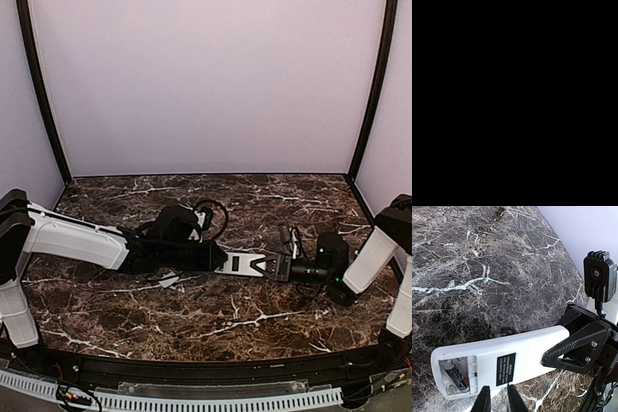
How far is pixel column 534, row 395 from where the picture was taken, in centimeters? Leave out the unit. 22.3
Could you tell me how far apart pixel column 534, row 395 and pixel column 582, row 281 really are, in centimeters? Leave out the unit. 41.5
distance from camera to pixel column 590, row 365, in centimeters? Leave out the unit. 16.6
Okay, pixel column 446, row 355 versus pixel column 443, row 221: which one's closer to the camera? pixel column 446, row 355
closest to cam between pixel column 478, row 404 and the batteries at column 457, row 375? pixel column 478, row 404
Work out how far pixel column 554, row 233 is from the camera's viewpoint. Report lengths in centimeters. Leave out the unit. 49.6
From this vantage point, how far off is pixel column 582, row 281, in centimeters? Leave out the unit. 50.4
